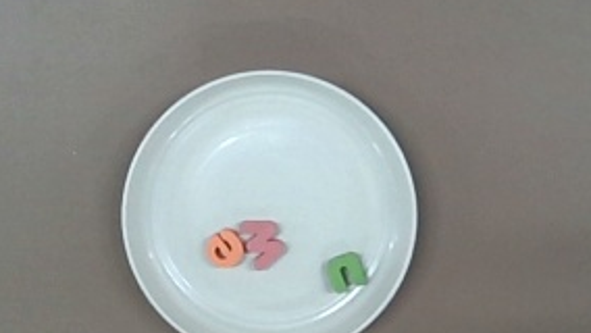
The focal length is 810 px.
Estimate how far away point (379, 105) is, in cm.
55.6
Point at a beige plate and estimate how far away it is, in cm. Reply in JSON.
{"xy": [188, 173], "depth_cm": 55.3}
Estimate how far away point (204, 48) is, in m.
0.55
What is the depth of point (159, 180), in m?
0.55
